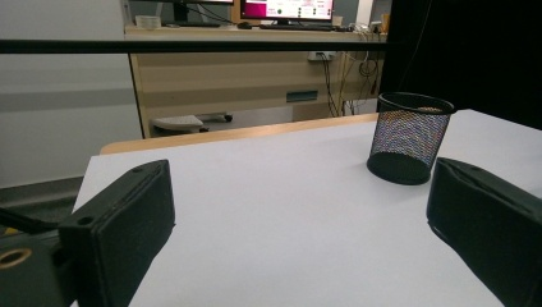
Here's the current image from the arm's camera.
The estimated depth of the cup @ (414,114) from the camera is 313 millimeters.
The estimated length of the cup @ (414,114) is 124 millimeters.
